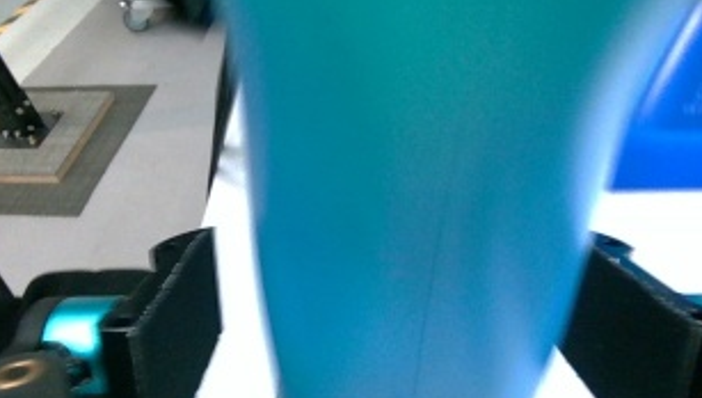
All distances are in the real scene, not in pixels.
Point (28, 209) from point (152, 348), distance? Approximately 144 cm.
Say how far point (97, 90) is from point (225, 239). 158 cm or so.
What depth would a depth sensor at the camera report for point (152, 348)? I'd say 7 cm.
